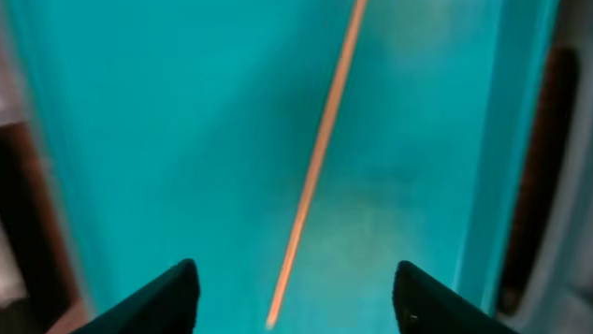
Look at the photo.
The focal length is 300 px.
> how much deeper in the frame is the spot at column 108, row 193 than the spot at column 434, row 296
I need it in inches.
6.5 inches
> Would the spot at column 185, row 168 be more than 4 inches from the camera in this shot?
yes
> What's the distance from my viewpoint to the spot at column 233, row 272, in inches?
9.3 inches
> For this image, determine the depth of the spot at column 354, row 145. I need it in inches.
7.4 inches
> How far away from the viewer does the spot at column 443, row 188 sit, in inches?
7.3 inches
